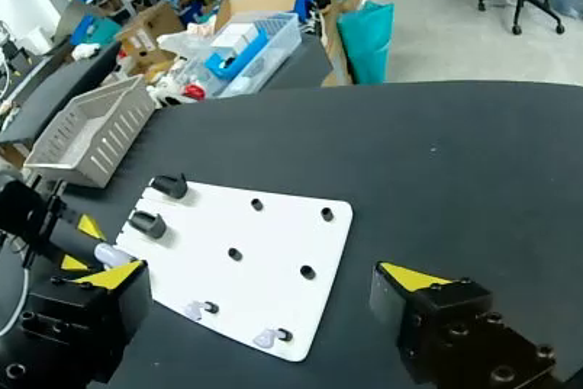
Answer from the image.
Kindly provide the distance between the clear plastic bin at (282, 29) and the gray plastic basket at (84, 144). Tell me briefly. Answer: Around 22.6 inches, point to point.
